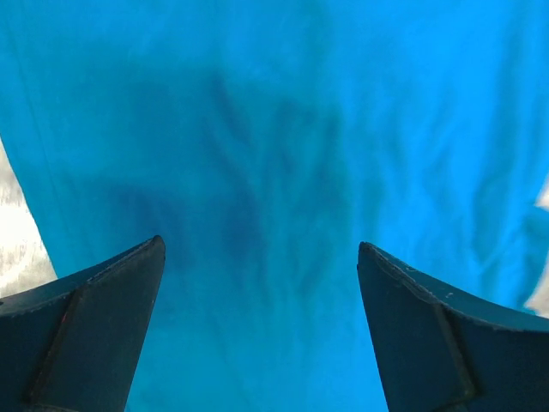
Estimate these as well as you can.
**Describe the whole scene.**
A bright blue piece of cloth fills most of the view, lying over a pale surface that shows at the left and right edges. Two dark gripper fingers reach in from the lower left and lower right corners.

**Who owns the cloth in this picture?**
The photo can't show that.

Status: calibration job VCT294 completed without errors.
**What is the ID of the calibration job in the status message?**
VCT294

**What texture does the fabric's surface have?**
It is softly wrinkled, with gentle creases and folds.

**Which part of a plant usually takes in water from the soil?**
The roots

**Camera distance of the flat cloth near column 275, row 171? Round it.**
Approximately 19 cm.

